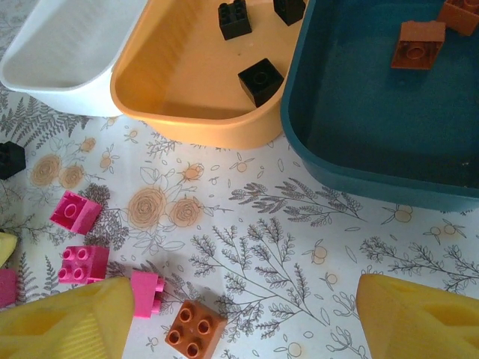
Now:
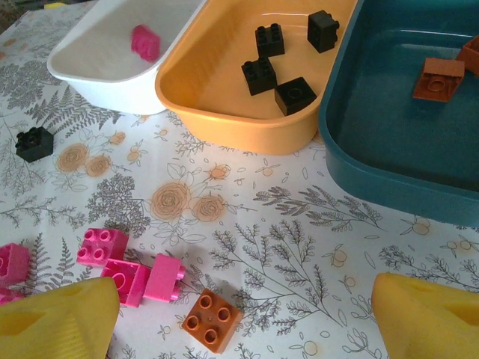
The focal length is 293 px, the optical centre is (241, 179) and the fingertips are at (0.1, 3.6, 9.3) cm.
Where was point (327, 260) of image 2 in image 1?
[307, 258]
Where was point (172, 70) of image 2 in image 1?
[128, 71]
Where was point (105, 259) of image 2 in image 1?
[85, 279]
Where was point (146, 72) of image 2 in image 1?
[103, 73]
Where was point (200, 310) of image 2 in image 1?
[181, 324]
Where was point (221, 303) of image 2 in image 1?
[202, 314]
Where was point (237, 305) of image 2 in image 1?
[220, 311]
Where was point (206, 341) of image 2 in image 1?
[188, 355]
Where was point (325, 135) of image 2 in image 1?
[291, 138]
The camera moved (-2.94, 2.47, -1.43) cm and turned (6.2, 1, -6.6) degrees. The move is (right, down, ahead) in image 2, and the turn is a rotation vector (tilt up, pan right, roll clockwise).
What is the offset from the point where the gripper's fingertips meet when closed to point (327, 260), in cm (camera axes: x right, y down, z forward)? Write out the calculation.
Same point in image 1: (307, 258)
Lens distortion: small
With the camera's turn undone = (307, 258) rotated by (-6.2, -1, 6.6) degrees = (292, 300)
Parallax in y = 300 − 260 = 40 px
Pixels from centre = 300 − 179 = 121 px
Depth = (focal length × move down − pixels from centre × move ahead) / parallax = (293 × 2.47 − 121 × (-1.43)) / 40 = (723.71 − (-173.03)) / 40 = 896.74 / 40 = 22.4 cm
Right of the camera = (x − centre x) × depth / focal length = (327 − 241) × 22.4 / 293 = 6.6 cm
Down from the camera = (y − centre y) × depth / focal length = (260 − 179) × 22.4 / 293 = 6.2 cm
From the fingertips = (right, down, depth) − fingertips = (6.6, 6.2, 22.4) − (0.1, 3.6, 9.3) = (6.5, 2.6, 13.1) cm
Between the fingers? no
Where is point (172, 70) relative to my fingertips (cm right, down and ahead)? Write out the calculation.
Same point in image 1: (128, 71)
Lens distortion: small
With the camera's turn undone = (128, 71) rotated by (-6.2, -1, 6.6) degrees = (137, 93)
Parallax in x = 137 − 172 = -35 px
Pixels from centre = 137 − 241 = -104 px
Depth = (focal length × move right − pixels from centre × move ahead) / parallax = (293 × (-2.94) − (-104) × (-1.43)) / (-35) = (-861.42 − 148.72) / (-35) = -1010.14 / (-35) = 28.9 cm
Right of the camera = (x − centre x) × depth / focal length = (172 − 241) × 28.9 / 293 = -6.8 cm
Down from the camera = (y − centre y) × depth / focal length = (70 − 179) × 28.9 / 293 = -10.8 cm
From the fingertips = (right, down, depth) − fingertips = (-6.8, -10.8, 28.9) − (0.1, 3.6, 9.3) = (-6.9, -14.4, 19.6) cm
Between the fingers? no
